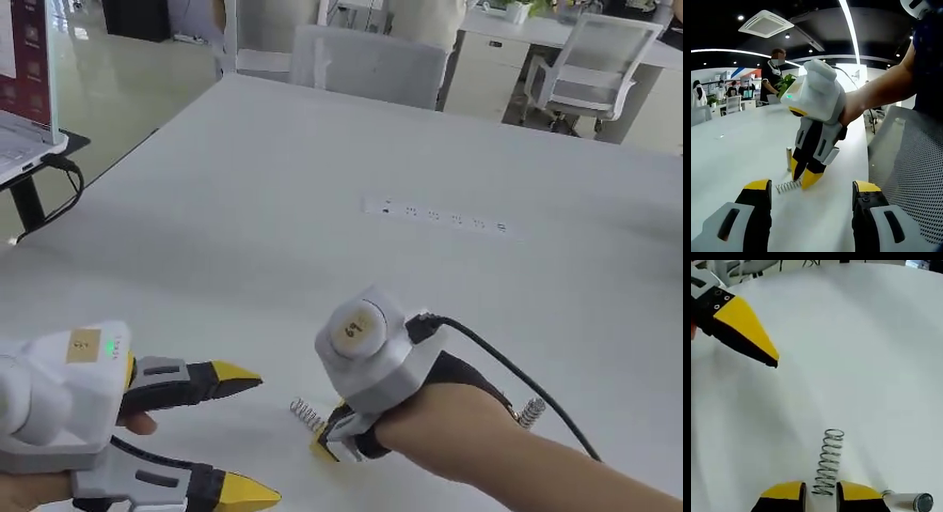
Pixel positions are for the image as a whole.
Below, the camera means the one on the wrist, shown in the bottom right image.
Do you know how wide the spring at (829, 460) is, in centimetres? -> About 1.6 cm across.
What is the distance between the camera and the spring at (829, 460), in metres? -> Around 0.134 m.
